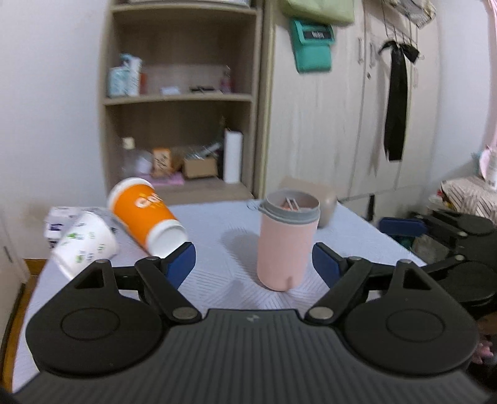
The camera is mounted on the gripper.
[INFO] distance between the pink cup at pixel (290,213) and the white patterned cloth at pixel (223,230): 19.4 centimeters
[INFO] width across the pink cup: 5.8 centimeters
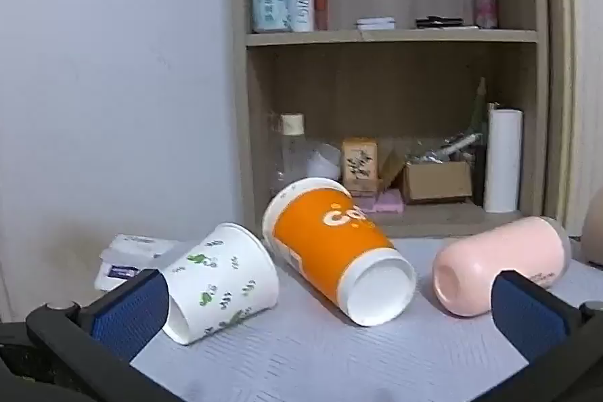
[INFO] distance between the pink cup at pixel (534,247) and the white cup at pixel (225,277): 23.7 centimeters
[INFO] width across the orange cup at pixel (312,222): 6.7 centimeters
